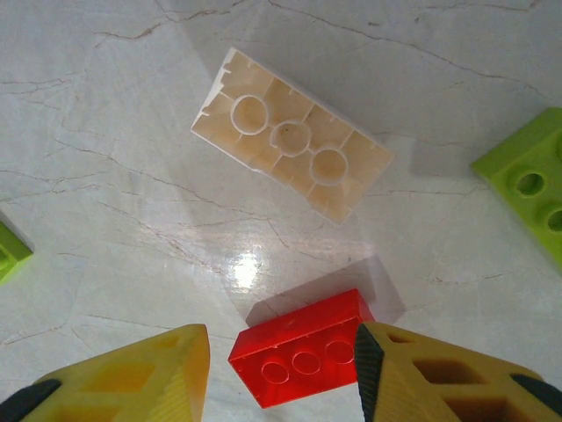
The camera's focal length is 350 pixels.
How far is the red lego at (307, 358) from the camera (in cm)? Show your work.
Actual span ≈ 3.7 cm
Endpoints: (291, 312), (320, 392)
Span in pixels = √((320 − 291)² + (392 − 312)²) = 85 px
Depth = focal length × actual span / span in pixels = 350 × 3.7 / 85 = 15.2 cm
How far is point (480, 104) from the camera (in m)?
0.123
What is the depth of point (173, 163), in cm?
15.2
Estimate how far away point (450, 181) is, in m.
0.134
